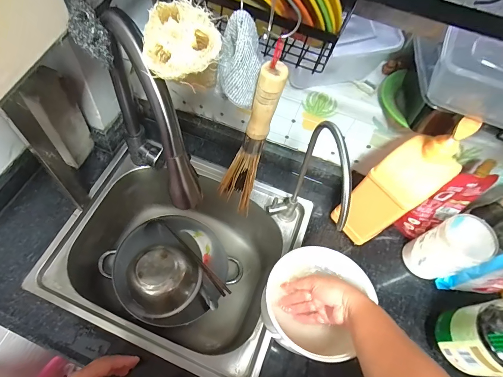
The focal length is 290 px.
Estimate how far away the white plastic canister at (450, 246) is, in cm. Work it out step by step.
Edges: (404, 265), (493, 229)
Actual size: about 17.7 cm
Size in pixels = sqrt((493 - 404)^2 + (265 - 229)^2) = 96 px
Depth = focal length * actual size / size in pixels = 290 * 17.7 / 96 = 53.5 cm
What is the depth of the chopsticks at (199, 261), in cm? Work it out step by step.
Edges: (162, 221), (226, 295)
Actual size: about 23.6 cm
Size in pixels = sqrt((226 - 162)^2 + (295 - 221)^2) = 98 px
Depth = focal length * actual size / size in pixels = 290 * 23.6 / 98 = 69.8 cm
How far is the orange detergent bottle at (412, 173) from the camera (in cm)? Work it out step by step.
Edges: (343, 229), (482, 124)
Actual size: about 29.9 cm
Size in pixels = sqrt((482 - 343)^2 + (229 - 124)^2) = 174 px
Depth = focal length * actual size / size in pixels = 290 * 29.9 / 174 = 49.8 cm
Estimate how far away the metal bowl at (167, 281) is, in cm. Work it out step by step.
Edges: (127, 281), (200, 281)
Actual size: about 16.6 cm
Size in pixels = 200 - 127 = 73 px
Depth = focal length * actual size / size in pixels = 290 * 16.6 / 73 = 65.9 cm
